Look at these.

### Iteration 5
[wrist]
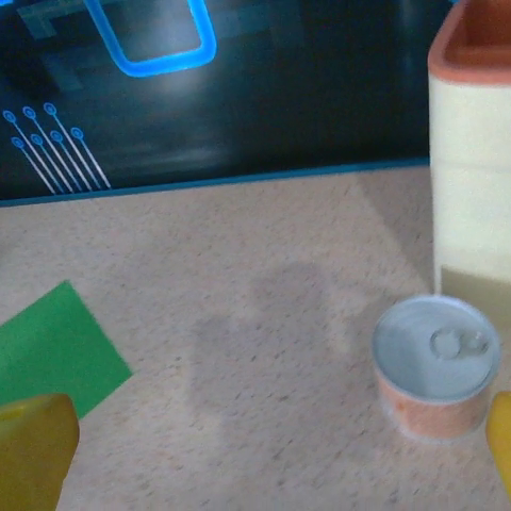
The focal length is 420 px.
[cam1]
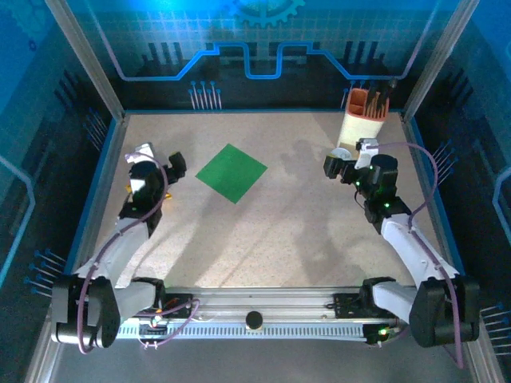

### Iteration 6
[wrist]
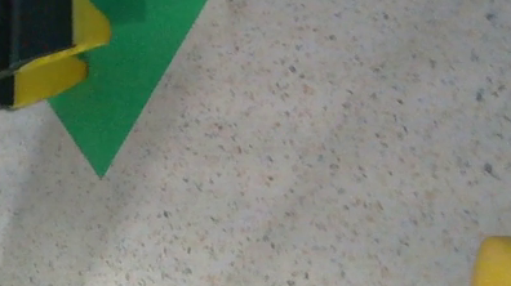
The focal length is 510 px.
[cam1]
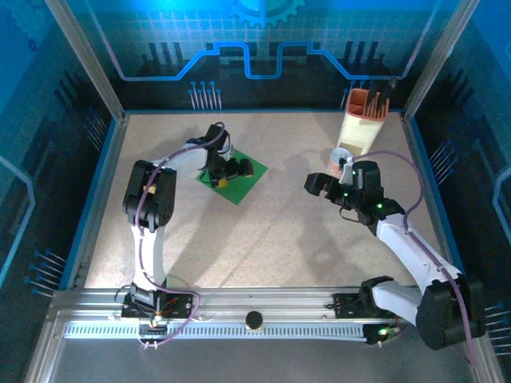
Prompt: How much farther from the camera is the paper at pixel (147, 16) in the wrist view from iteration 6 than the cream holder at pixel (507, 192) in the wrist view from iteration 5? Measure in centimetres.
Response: 15.8 cm

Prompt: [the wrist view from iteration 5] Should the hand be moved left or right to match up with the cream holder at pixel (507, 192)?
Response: Right

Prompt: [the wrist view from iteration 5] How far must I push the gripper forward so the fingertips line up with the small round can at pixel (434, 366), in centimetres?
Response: 12.7 cm

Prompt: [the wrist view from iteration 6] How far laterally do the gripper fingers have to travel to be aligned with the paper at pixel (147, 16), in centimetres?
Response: 5.3 cm left

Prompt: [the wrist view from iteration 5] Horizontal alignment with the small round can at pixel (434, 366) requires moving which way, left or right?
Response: Right

